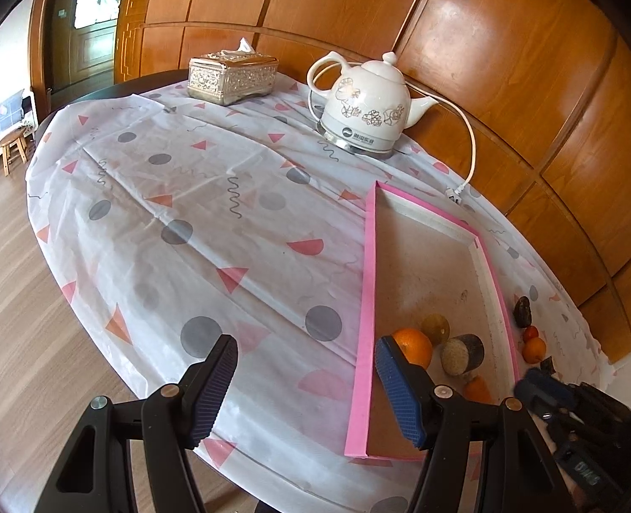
distance to the white floral kettle at 365,102 minus distance to the surface at 416,471 (cm) = 22.1
closer to camera (the surface at 131,172 vs the surface at 243,82) = surface at 131,172
measured depth of the ornate tissue box at 232,76 (cm) = 38.4
lens-to-surface at 104,407 distance (cm) = 5.1
straight-line distance the ornate tissue box at 232,76 to the white floral kettle at 365,102 (cm) = 25.3
the surface at 123,313 depth value (cm) = 15.9
